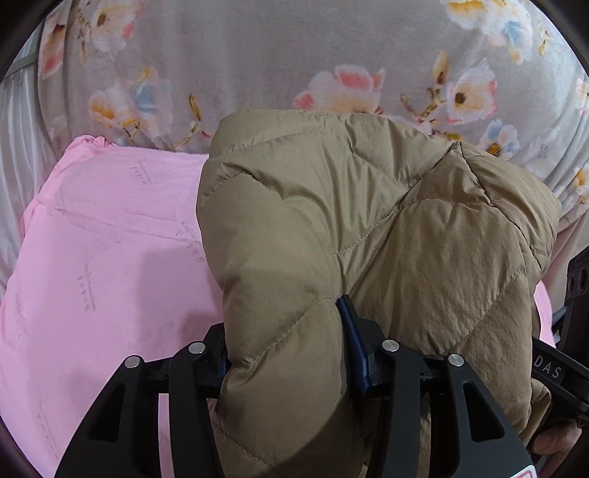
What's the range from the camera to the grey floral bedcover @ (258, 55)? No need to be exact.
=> 12 in
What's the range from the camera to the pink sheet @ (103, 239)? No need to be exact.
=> 12 in
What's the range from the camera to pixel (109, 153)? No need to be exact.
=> 16 in
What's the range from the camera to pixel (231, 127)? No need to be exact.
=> 6 in
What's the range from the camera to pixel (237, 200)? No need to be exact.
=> 5 in
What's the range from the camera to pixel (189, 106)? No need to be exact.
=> 15 in
